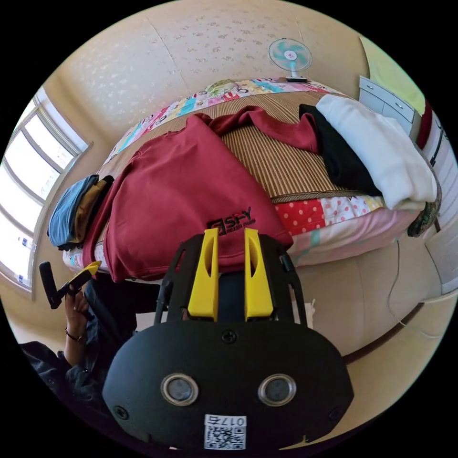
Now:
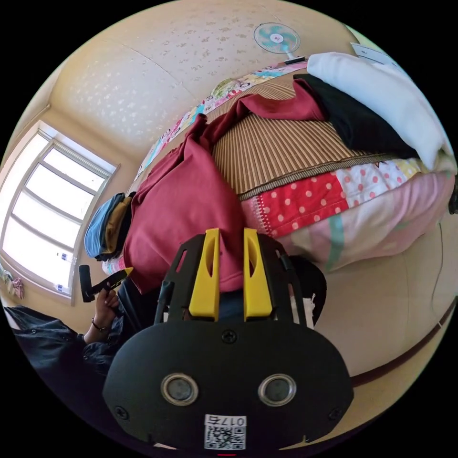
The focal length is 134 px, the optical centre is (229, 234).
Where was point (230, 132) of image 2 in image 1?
[229, 137]
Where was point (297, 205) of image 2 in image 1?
[292, 219]
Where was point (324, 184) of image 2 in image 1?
[311, 207]
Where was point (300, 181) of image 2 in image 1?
[296, 201]
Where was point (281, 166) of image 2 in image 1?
[281, 186]
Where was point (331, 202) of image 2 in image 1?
[314, 221]
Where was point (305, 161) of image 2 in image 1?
[300, 186]
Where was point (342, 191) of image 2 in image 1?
[323, 213]
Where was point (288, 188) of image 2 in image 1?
[287, 205]
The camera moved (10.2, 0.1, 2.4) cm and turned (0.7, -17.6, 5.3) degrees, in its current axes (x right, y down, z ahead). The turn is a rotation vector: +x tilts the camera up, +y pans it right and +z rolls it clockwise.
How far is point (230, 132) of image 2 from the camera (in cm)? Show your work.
Match in image 1: (229, 137)
Lens distortion: too large to triangulate
Depth by eye ≈ 42.0 cm
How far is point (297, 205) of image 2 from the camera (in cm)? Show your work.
Match in image 1: (292, 219)
Lens distortion: too large to triangulate
Depth by eye ≈ 20.2 cm
